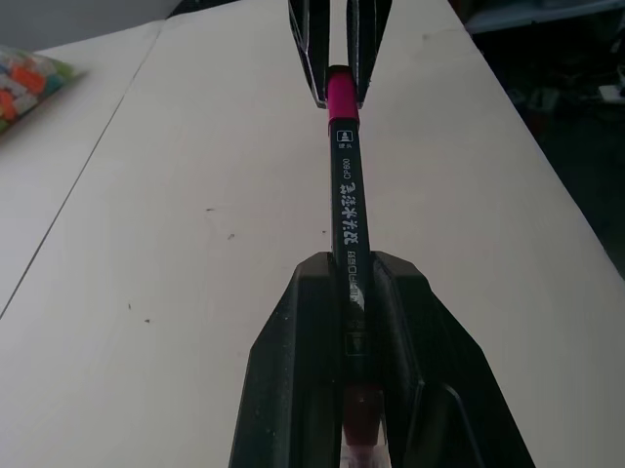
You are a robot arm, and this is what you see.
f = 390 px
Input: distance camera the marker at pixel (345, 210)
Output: Approximately 3.9 in
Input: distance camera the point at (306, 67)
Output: Approximately 5.4 in
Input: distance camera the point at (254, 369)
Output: Approximately 2.6 in
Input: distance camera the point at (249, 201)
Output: Approximately 10.8 in
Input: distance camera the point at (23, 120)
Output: Approximately 17.3 in
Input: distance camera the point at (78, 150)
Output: Approximately 14.5 in
